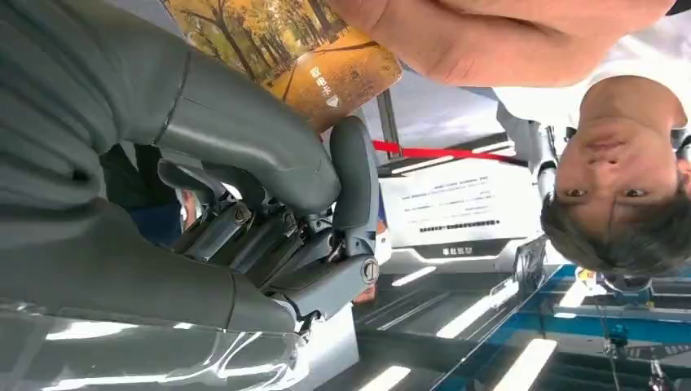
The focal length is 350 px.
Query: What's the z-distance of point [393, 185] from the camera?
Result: The depth is 7719 mm.
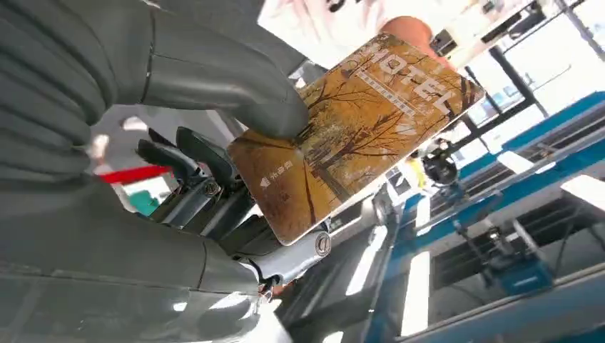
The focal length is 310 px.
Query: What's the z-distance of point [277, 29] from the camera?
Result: The depth is 895 mm.
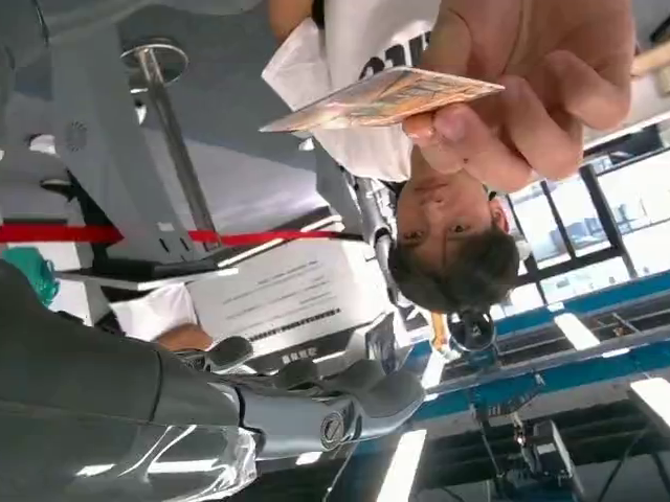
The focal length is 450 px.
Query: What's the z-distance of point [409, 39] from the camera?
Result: The depth is 800 mm.
